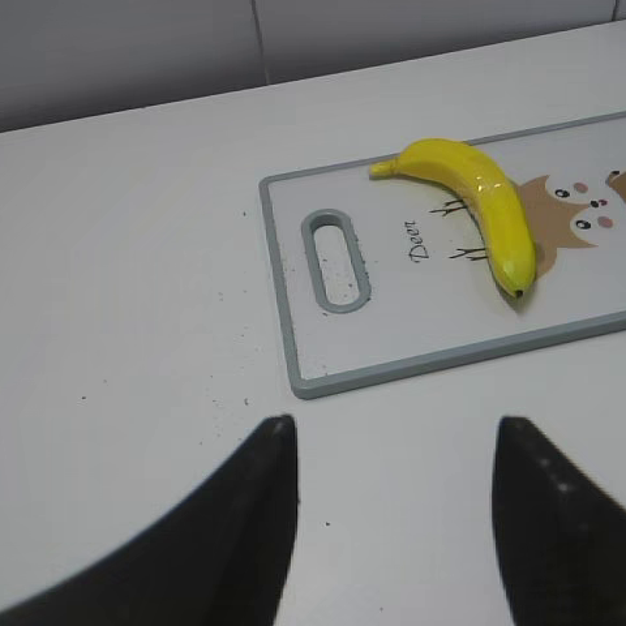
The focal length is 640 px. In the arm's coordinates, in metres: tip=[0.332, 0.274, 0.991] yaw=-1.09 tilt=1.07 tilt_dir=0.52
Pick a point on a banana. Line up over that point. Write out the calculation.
Banana: at (455, 166)
Where the gripper would land: below the image
Offset right in the image ≈ 0.040 m
Offset up in the image ≈ 0.340 m
Image right, in the arm's axes = (cos(yaw), sin(yaw)) = (cos(-1.09), sin(-1.09)) = (0.462, -0.887)
Image up, in the arm's axes = (-sin(yaw), cos(yaw)) = (0.887, 0.462)
Move = offset right × image right + offset up × image up = 0.040 × (0.462, -0.887) + 0.340 × (0.887, 0.462) = (0.320, 0.122) m
Target = tip + move = (0.332, 0.274) + (0.320, 0.122) = (0.652, 0.396) m
Distance to move = √(0.320² + 0.122²) = 0.342 m
Lined up before the move (within 0.02 m)? 0.342 ≥ 0.02, so no
